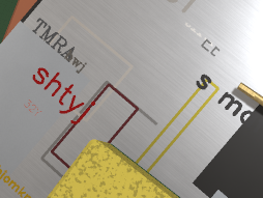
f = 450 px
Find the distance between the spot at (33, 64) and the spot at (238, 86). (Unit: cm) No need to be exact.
12 cm
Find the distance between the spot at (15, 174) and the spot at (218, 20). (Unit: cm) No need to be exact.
14 cm
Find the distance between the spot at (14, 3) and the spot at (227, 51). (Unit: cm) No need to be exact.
113 cm
